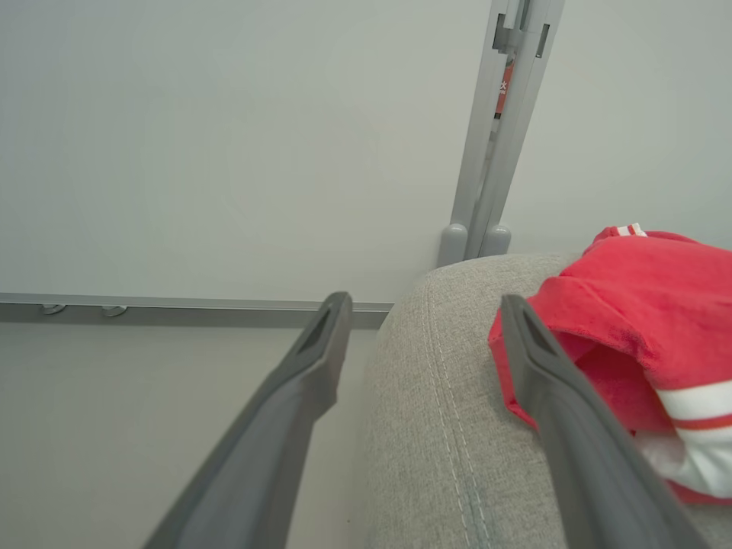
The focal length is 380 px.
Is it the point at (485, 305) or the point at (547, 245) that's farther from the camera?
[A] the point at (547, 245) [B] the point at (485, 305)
[A] the point at (547, 245)

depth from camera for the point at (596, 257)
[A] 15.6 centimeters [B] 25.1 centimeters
[A] 15.6 centimeters

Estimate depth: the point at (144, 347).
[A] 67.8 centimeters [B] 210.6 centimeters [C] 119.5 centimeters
[A] 67.8 centimeters

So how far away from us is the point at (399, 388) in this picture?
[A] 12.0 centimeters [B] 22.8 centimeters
[B] 22.8 centimeters

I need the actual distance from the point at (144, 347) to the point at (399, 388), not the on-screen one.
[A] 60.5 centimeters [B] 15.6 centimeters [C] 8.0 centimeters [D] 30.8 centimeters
[A] 60.5 centimeters

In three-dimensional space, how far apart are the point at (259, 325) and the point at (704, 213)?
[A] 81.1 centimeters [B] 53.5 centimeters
[A] 81.1 centimeters

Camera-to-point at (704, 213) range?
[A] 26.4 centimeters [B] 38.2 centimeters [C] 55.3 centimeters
[C] 55.3 centimeters

